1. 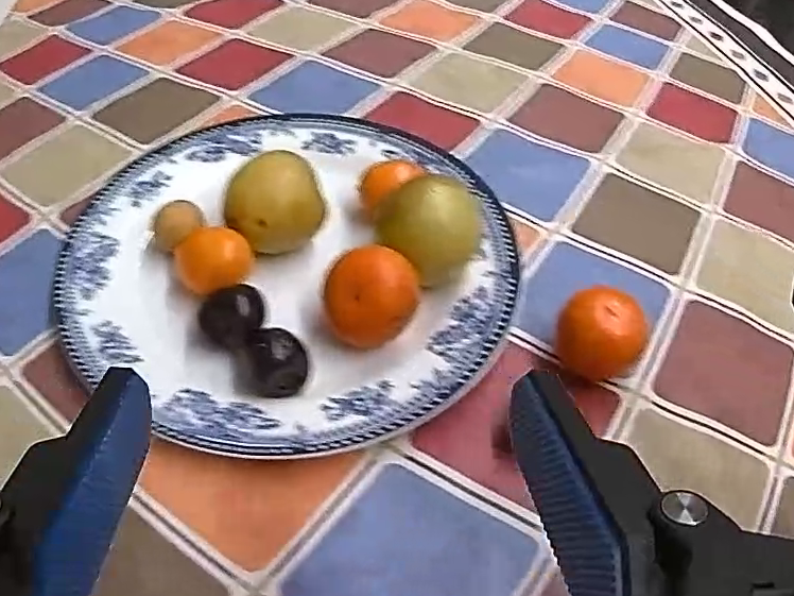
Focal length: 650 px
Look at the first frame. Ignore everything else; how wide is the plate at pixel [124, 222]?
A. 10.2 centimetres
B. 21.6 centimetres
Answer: B
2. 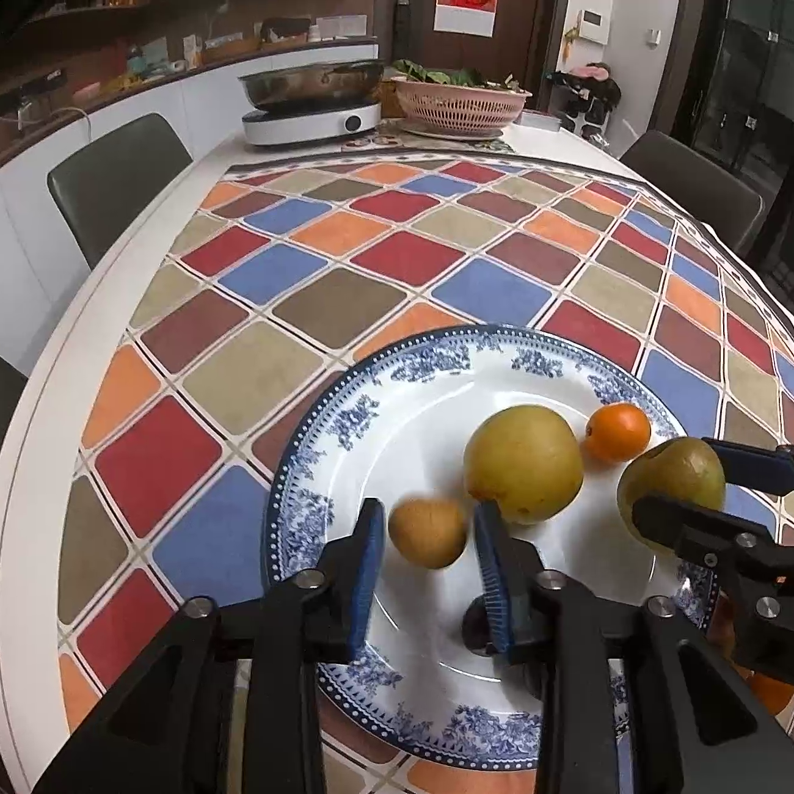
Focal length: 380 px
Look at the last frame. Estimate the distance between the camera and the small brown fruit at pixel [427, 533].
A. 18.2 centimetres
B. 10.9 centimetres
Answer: B
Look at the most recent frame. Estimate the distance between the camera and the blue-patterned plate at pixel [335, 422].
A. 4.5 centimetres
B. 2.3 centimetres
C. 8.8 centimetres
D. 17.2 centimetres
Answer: D
